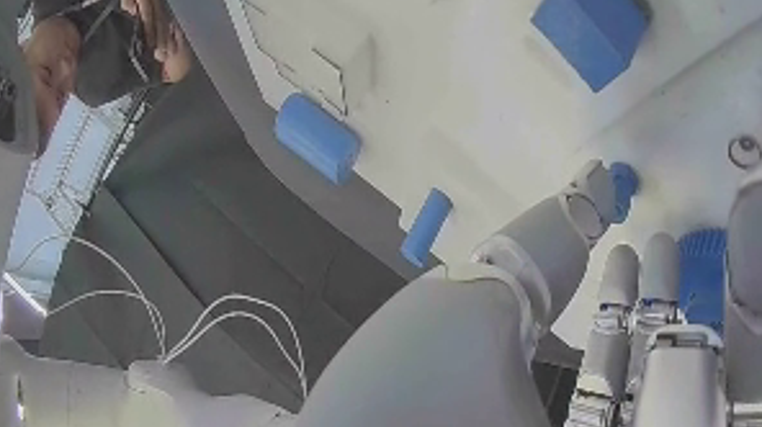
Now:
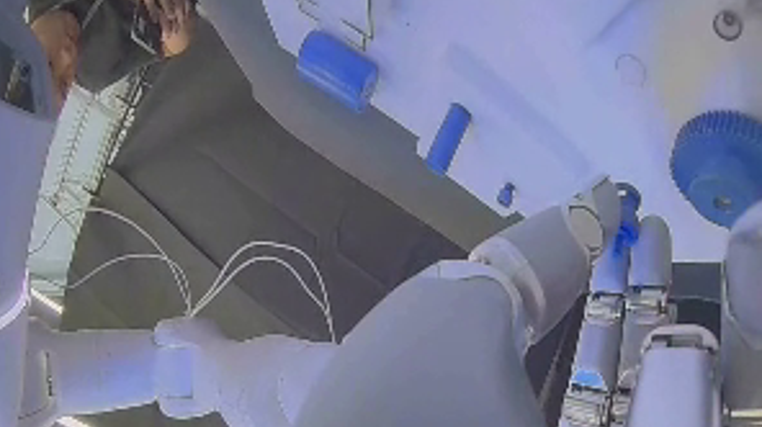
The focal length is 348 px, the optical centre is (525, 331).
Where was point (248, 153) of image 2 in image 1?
[240, 191]
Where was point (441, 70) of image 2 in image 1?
[421, 154]
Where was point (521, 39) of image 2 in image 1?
[504, 135]
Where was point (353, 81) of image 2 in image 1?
[332, 152]
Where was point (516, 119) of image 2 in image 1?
[498, 215]
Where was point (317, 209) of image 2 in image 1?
[305, 257]
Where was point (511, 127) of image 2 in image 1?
[493, 221]
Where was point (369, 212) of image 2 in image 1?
[356, 265]
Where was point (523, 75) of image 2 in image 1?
[507, 173]
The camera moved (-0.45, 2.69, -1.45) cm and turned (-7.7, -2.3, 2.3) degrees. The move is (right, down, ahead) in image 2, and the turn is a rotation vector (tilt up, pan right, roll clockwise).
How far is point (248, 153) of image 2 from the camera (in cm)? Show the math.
In image 1: (240, 191)
Lens distortion: too large to triangulate
Estimated depth ~ 100.6 cm
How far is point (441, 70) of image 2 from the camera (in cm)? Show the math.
In image 1: (421, 154)
Lens distortion: too large to triangulate
Estimated depth ~ 19.8 cm
